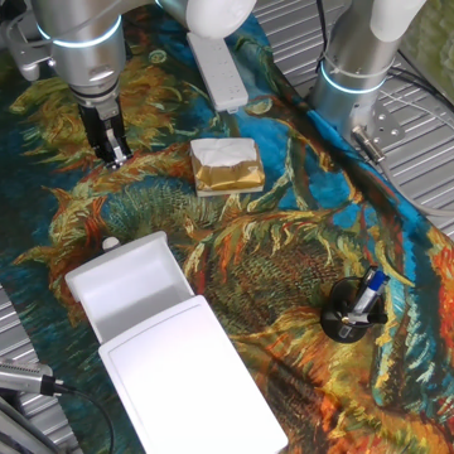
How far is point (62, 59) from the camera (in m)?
0.706
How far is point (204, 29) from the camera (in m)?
0.634
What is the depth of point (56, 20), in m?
0.648
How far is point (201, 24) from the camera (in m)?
0.627
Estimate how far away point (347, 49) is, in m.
1.005
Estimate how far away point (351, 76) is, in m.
1.046
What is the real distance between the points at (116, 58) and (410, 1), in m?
0.479
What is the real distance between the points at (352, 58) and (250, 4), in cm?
42.1
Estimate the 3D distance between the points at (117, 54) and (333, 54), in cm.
47.0
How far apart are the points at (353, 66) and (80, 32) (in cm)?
54.6
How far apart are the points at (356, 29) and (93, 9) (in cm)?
50.2
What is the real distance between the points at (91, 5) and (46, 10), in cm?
5.1
